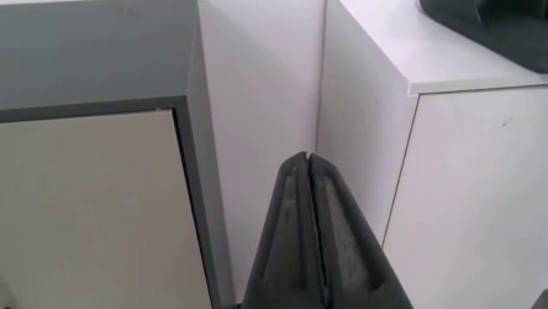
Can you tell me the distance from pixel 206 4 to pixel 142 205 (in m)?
0.264

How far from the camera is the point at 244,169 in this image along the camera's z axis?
2.060 ft

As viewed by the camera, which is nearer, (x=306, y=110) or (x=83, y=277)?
(x=83, y=277)

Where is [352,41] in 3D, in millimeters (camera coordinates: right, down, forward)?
(77, -110, 404)

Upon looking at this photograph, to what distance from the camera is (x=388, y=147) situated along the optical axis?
33.3cm

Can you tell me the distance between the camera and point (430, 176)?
1.107 feet

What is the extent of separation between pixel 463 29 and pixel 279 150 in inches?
12.68

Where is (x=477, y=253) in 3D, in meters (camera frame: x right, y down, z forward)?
(0.212, 0.104, 0.412)

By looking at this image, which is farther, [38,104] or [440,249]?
[440,249]

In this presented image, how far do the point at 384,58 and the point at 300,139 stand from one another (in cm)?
28.7

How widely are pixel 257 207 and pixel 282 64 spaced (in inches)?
10.14

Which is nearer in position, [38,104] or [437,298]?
[38,104]

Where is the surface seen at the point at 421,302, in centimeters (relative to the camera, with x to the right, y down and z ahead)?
(17.2, 17.2, 45.5)

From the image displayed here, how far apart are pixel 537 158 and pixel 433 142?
103 millimetres

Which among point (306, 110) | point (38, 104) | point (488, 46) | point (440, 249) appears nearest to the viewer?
point (38, 104)

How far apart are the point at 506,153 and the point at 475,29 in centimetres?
10.5

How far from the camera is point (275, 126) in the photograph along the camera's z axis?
1.924 ft

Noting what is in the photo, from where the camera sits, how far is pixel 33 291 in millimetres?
367

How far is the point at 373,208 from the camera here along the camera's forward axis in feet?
1.250

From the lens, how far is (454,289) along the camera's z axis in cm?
44.9

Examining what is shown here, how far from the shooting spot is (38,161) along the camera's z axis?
28.6 cm

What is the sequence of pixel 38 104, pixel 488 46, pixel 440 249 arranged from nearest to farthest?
1. pixel 38 104
2. pixel 488 46
3. pixel 440 249

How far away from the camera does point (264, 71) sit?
53.3 cm
